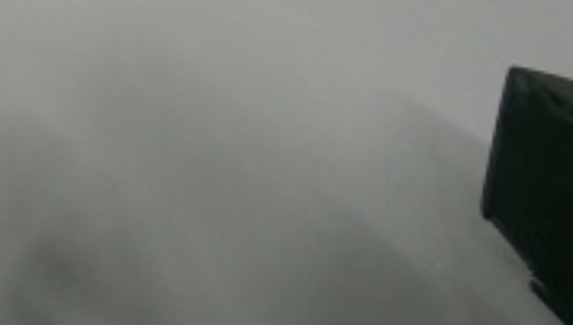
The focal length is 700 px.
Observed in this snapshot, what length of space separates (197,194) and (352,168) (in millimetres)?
29

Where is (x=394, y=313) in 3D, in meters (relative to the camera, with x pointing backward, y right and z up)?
(-0.121, 0.017, -0.024)

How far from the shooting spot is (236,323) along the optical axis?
11.5 cm

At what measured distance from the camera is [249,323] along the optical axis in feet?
0.377

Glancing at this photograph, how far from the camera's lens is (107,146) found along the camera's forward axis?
12.5 cm

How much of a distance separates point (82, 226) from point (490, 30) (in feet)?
0.309

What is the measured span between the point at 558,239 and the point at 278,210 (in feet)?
0.158

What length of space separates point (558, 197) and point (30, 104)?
88 mm

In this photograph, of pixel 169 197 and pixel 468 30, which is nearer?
pixel 169 197

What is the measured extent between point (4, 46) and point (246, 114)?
50mm

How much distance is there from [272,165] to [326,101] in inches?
0.72

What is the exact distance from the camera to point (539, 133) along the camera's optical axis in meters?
0.092

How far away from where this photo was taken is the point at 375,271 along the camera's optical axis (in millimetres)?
123

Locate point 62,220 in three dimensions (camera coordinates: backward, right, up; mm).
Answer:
(-117, -38, -10)

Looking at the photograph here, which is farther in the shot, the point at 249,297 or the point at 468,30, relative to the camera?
the point at 468,30

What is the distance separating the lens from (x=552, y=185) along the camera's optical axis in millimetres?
91

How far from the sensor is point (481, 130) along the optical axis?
0.141 meters

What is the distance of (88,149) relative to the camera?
0.406 ft

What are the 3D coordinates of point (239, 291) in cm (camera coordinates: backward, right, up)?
(-11.7, -0.8, -2.1)

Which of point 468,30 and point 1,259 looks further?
point 468,30

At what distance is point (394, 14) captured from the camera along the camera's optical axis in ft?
0.498
